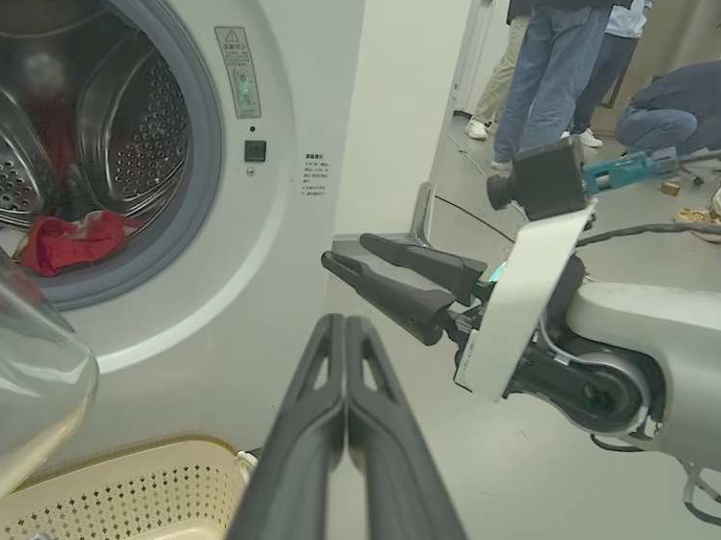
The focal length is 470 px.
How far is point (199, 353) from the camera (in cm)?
52.1
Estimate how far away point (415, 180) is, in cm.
123.8
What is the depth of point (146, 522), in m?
0.54
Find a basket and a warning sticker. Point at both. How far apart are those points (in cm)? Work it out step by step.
Basket: at (135, 511), depth ≈ 52.6 cm
Warning sticker: at (233, 40), depth ≈ 39.0 cm
Difference in the image plane ≈ 50.1 cm
Depth difference = 52.6 − 39.0 = 13.6 cm
Straight-line distance = √(difference in the image plane² + depth difference²) = √(50.1² + 13.6²) = 51.9 cm
